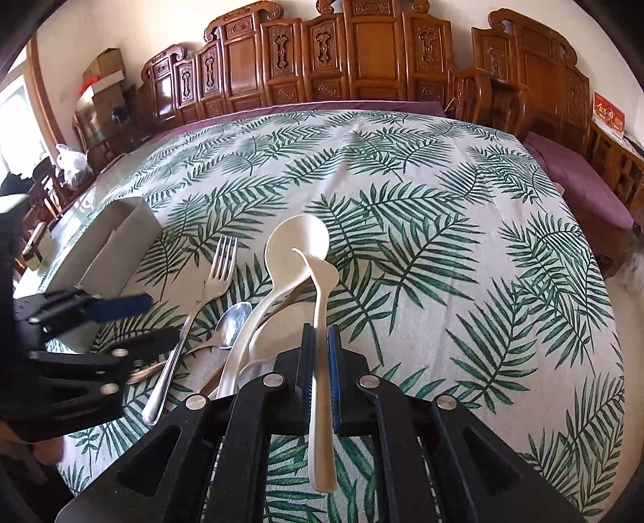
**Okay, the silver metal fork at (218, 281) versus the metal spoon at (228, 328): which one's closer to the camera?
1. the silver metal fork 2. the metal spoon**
2. the metal spoon

